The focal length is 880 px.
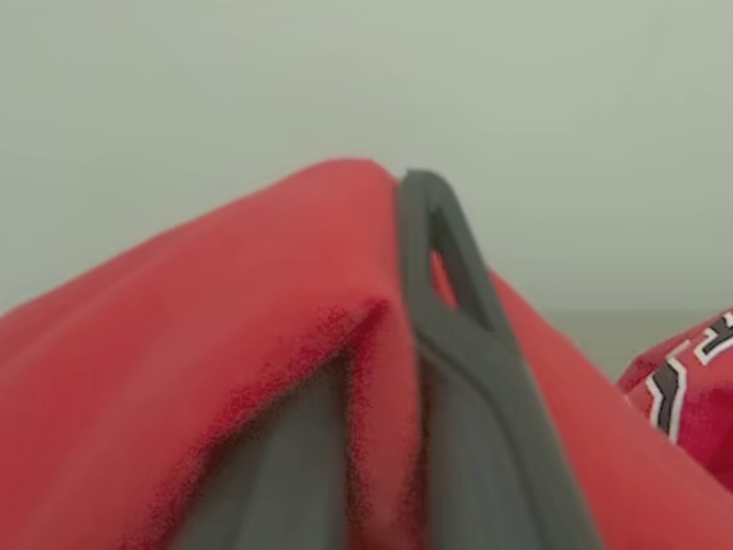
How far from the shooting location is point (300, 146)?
78.8 cm

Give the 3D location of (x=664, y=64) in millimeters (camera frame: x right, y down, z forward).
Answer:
(268, -190, 792)

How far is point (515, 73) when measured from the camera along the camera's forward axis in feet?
2.576

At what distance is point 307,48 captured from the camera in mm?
760

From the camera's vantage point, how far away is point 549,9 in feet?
2.495

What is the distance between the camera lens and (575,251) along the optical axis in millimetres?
874

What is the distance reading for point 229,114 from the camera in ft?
2.560

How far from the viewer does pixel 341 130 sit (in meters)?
0.796

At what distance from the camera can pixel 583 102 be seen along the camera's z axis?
803 millimetres

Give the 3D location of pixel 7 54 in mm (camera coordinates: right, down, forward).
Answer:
(-308, -189, 740)

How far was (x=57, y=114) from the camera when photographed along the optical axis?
0.766 metres
